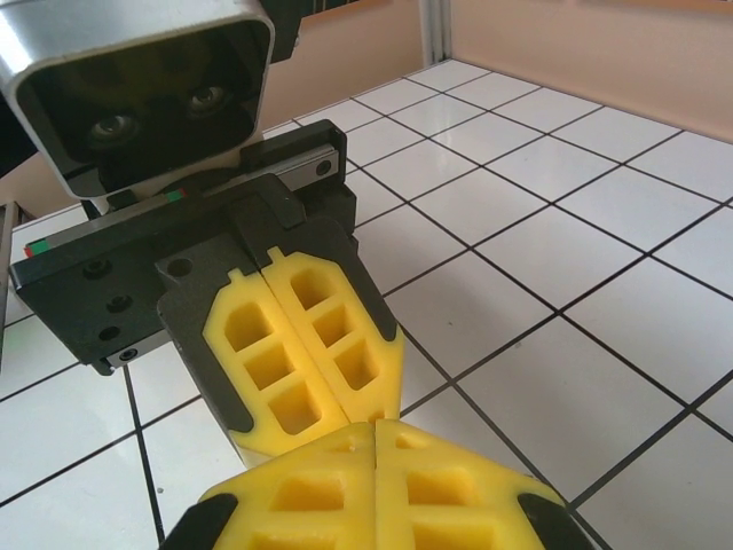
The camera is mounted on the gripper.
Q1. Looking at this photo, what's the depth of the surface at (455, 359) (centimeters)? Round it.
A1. Somewhere near 32 centimeters.

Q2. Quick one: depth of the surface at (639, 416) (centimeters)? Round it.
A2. Approximately 27 centimeters.

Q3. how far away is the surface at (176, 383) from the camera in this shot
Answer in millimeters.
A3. The depth is 345 millimeters.

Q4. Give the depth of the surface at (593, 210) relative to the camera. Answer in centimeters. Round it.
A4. The depth is 41 centimeters.

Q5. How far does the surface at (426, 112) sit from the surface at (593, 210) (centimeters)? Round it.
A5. 30 centimeters or so.

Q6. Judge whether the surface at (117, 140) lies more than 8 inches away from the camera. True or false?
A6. false

